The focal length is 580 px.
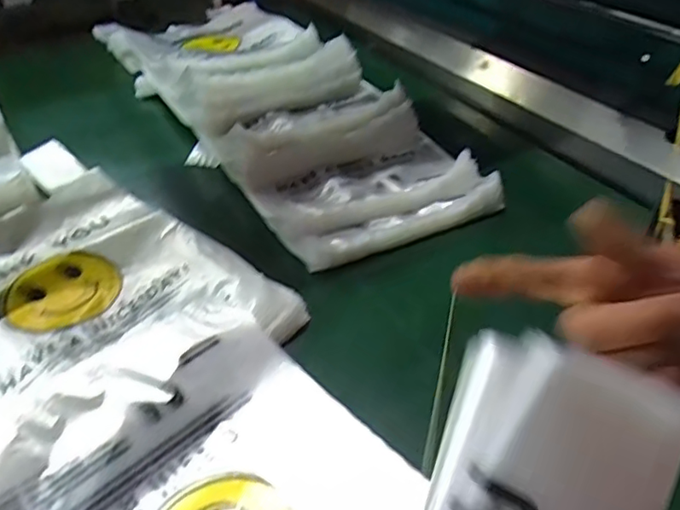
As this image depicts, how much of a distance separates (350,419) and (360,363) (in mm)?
63

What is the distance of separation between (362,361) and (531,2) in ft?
1.776

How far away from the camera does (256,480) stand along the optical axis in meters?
0.469

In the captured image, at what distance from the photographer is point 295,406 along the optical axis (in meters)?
0.523

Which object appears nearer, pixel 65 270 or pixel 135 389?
pixel 135 389

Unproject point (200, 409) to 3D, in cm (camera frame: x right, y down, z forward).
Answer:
(-12.2, 13.6, 50.7)

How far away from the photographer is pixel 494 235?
752 mm

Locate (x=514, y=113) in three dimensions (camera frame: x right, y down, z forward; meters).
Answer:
(0.282, -0.227, 0.927)

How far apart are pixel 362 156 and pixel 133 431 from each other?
493 mm

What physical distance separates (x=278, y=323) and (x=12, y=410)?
0.777 feet

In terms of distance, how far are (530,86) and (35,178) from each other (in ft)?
2.462

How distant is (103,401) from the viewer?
1.593ft

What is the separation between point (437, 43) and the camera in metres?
1.041

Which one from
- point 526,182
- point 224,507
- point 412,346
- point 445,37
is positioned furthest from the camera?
point 445,37

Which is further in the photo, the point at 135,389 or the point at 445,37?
the point at 445,37

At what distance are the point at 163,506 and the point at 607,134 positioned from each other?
71.9 cm

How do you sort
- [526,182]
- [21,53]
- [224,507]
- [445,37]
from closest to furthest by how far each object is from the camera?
[224,507], [526,182], [445,37], [21,53]

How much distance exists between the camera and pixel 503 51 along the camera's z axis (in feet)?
2.961

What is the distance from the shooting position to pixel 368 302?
2.038 ft

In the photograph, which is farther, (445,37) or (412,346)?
(445,37)

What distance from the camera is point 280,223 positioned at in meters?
0.708

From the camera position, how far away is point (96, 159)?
94.5 cm

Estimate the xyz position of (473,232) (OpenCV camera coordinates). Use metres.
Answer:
(0.169, -0.029, 0.732)
